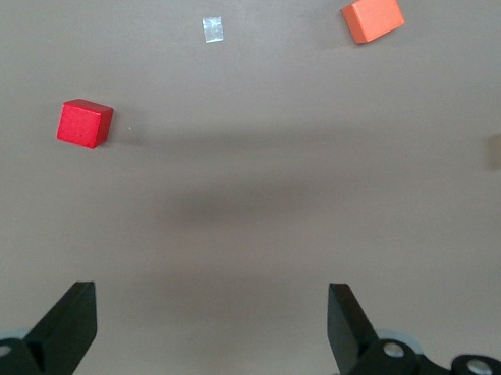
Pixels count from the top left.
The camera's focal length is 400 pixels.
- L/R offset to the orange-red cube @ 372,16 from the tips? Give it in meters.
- right: 0.168 m
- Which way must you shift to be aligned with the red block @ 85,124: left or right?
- left
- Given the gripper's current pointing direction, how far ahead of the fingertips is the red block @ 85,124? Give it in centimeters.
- around 32.9 cm
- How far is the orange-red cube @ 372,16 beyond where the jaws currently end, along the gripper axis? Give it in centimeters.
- around 32.0 cm
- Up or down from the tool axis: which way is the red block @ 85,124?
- up
